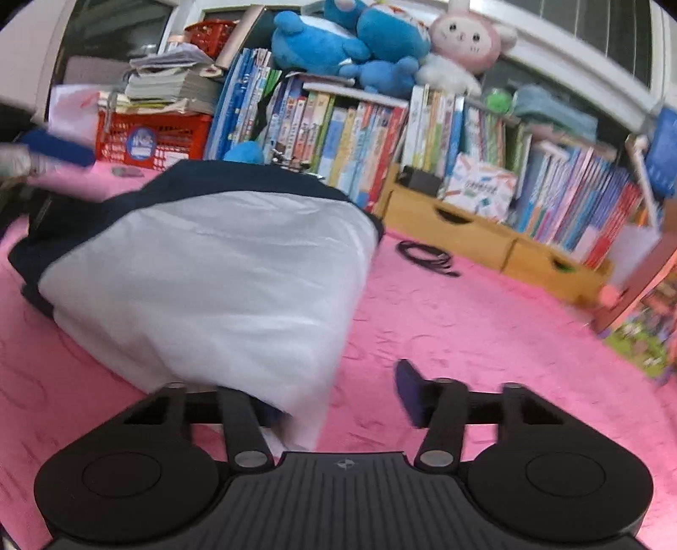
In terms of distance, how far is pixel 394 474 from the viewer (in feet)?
0.173

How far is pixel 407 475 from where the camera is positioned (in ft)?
0.173

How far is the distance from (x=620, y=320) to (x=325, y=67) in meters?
0.684

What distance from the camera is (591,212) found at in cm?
49.5

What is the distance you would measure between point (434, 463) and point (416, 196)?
1.767ft

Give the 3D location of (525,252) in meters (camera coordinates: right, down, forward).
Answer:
(0.347, -0.073, 0.549)

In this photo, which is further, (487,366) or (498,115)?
(498,115)

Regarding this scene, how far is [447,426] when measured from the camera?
0.070 metres

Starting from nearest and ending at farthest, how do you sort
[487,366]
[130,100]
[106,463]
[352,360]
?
[106,463], [352,360], [487,366], [130,100]

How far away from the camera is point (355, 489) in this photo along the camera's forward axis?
49 millimetres

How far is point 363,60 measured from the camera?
0.500 meters

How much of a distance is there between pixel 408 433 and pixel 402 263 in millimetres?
294

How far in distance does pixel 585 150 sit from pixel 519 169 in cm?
17.1

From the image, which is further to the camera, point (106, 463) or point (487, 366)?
point (487, 366)

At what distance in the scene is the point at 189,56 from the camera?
42.9 centimetres

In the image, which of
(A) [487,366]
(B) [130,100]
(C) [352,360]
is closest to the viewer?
(C) [352,360]

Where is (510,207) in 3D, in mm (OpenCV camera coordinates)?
(319, -158, 547)

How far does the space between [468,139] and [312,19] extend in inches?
15.21

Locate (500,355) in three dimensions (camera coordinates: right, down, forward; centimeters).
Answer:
(15.2, 6.4, 28.5)

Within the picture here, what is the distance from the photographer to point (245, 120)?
0.520 meters

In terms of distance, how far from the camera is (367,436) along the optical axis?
0.540 ft

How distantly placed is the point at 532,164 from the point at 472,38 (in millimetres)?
298
